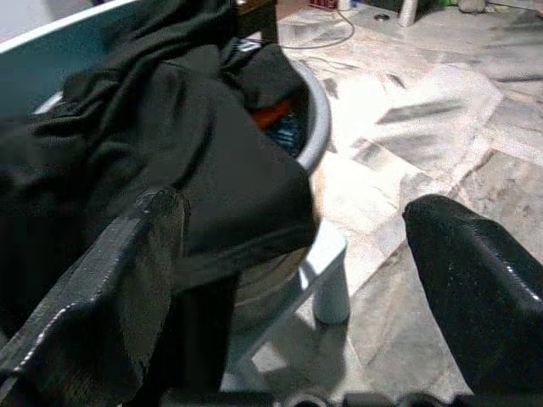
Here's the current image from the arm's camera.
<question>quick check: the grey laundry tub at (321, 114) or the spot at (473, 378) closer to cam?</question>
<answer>Closer: the spot at (473, 378)</answer>
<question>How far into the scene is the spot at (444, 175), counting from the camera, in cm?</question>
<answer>Depth: 98.5 centimetres.</answer>
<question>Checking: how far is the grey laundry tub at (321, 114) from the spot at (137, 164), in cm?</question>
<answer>About 17.4 centimetres apart.</answer>
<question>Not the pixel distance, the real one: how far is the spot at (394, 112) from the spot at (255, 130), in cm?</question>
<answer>Looks like 102.8 centimetres.</answer>
